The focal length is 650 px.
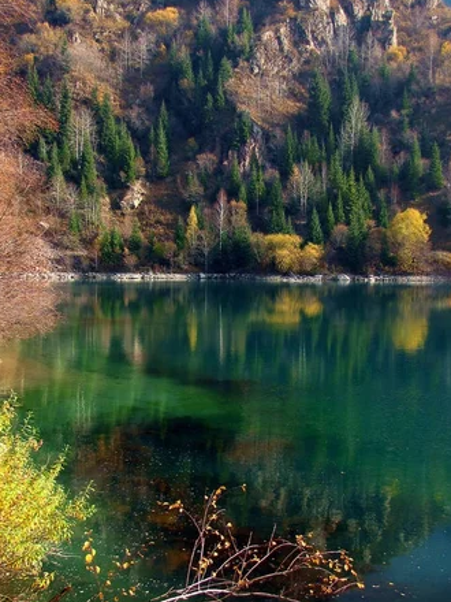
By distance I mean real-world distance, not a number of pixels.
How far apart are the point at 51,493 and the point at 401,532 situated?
8659mm

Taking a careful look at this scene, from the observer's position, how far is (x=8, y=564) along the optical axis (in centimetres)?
866

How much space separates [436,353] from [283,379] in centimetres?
1262

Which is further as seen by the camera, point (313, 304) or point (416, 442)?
point (313, 304)

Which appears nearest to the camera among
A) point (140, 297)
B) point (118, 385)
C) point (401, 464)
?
point (401, 464)

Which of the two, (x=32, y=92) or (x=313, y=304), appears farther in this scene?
(x=313, y=304)

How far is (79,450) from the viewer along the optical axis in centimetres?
2100

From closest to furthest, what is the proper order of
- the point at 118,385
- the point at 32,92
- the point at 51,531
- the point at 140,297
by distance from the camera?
the point at 51,531, the point at 32,92, the point at 118,385, the point at 140,297

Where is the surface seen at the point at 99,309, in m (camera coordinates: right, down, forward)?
(-12.49, 0.90, 64.78)

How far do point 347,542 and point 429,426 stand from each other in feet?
37.5

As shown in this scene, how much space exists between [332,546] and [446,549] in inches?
102

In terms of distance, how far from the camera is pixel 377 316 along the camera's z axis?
59.7m

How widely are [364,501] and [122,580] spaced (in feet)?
25.0

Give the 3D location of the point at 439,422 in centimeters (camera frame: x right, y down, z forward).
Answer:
(848, 480, 2574)

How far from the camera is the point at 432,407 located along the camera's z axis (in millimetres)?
28172

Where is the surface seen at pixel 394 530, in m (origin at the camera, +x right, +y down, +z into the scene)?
(4.12, 5.59, 15.75)

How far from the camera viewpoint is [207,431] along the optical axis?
932 inches

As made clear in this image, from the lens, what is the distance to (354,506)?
672 inches

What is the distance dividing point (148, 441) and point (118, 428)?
6.55 feet

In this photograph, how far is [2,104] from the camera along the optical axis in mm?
13121

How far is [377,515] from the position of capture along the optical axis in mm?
16602

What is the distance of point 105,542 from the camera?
1423 cm
